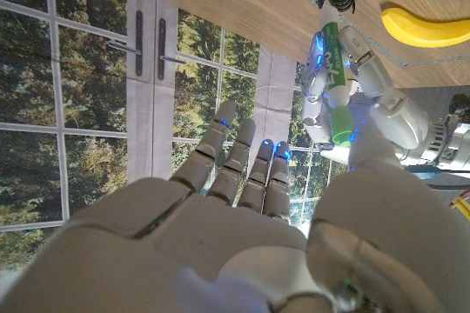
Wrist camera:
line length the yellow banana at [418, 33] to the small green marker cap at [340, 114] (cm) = 32.9
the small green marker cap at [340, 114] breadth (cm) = 1.6
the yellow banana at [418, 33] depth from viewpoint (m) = 0.343
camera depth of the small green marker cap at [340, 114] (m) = 0.158
